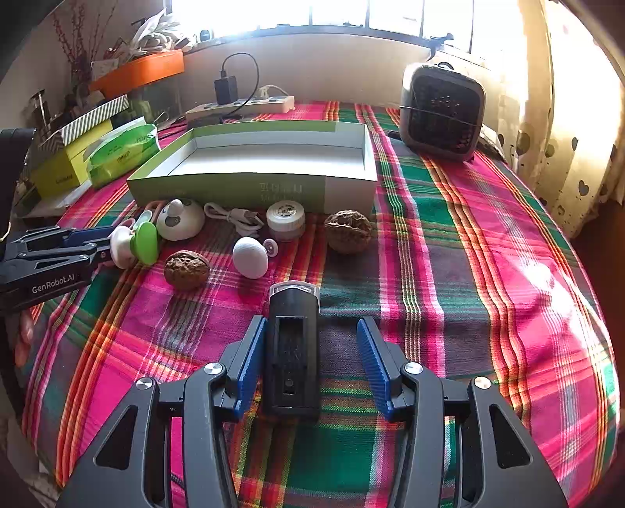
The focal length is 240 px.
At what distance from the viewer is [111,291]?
14.1cm

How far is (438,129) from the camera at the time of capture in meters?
0.25

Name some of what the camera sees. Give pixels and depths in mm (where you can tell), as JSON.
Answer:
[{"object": "sill", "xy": [312, 31]}, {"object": "green-based roller", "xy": [134, 244], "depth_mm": 137}]

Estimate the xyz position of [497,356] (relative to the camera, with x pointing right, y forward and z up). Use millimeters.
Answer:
(116, 108, -58)

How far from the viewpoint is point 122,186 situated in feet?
0.83

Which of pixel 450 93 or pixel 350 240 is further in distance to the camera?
pixel 450 93

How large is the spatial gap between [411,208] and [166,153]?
0.28m

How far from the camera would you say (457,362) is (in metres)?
0.11

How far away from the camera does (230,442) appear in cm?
8.6

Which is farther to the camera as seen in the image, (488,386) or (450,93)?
(450,93)

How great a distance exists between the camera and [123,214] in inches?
8.18

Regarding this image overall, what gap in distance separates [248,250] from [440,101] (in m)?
0.30

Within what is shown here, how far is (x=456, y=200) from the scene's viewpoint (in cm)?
21.0

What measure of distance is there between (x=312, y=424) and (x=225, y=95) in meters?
0.58

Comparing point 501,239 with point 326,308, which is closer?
point 326,308

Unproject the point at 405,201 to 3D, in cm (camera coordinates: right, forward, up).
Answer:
(8.7, 20.6, 5.7)

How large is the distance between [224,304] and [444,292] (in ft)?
0.47

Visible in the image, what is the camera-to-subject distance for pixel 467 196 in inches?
8.67
